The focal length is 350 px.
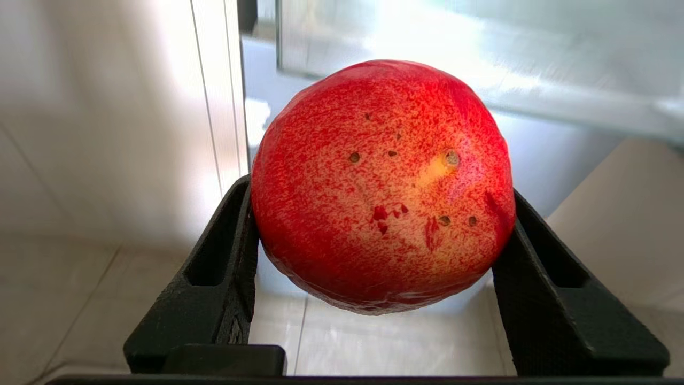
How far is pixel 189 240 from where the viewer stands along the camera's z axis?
3.353ft

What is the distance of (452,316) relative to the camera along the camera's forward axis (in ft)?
3.64

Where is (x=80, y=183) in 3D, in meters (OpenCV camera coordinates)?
(-0.663, -0.024, 0.867)

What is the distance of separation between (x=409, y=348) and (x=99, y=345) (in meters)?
0.86

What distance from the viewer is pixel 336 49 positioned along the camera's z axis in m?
0.30

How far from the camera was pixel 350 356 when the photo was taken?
3.249 feet

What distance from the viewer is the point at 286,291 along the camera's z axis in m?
1.04

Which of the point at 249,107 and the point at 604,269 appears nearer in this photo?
the point at 249,107

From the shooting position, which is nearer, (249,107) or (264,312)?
(249,107)

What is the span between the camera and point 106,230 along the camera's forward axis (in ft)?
3.34

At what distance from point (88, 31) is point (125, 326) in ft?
2.53

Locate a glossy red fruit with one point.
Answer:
(382,185)

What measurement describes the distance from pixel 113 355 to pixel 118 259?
0.959 feet

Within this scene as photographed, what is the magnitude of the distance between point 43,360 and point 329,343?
2.440 feet

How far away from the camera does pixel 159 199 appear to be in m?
0.89

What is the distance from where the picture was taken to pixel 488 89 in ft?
1.07

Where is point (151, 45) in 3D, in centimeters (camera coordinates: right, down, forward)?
(-32.6, -25.0, 58.5)
